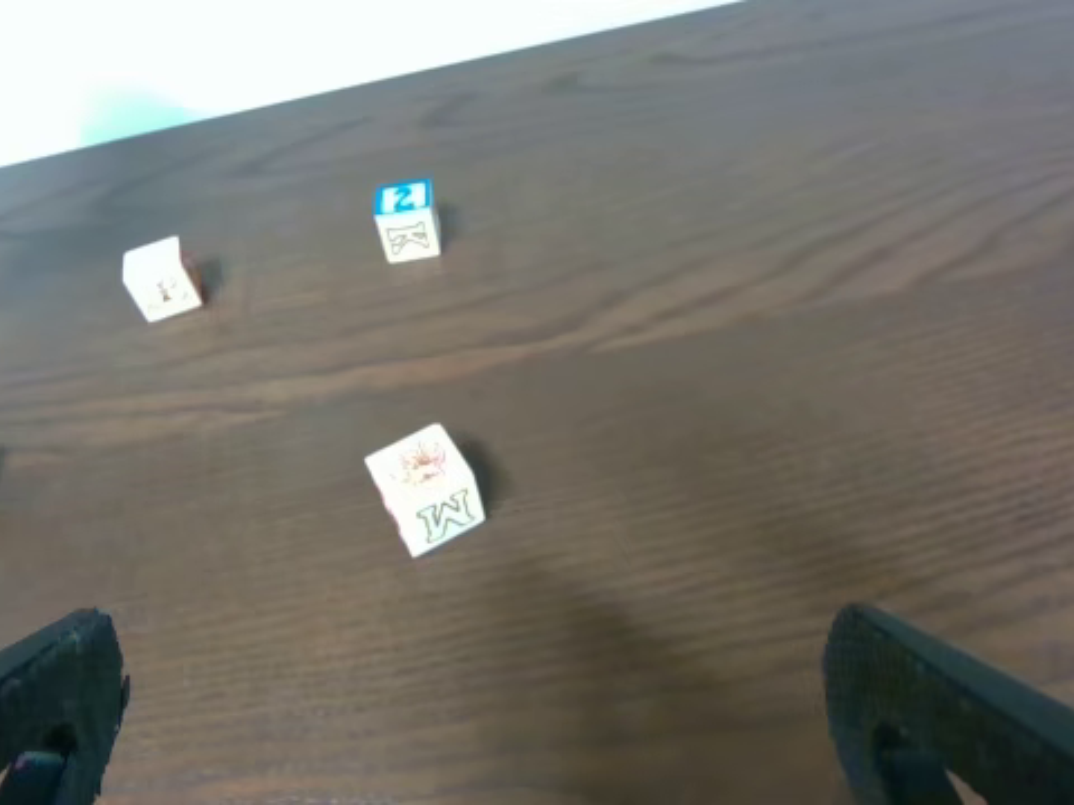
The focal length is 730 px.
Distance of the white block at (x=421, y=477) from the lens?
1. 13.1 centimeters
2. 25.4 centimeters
2. 25.4 centimeters
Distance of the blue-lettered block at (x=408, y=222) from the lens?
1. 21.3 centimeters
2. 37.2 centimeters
2. 37.2 centimeters
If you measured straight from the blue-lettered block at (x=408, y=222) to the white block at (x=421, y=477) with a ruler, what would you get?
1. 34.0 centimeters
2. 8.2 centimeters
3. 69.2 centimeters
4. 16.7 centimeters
4. 16.7 centimeters
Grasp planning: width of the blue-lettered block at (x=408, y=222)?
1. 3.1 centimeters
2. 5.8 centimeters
1. 3.1 centimeters
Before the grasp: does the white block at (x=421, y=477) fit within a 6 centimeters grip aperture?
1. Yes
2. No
1. Yes
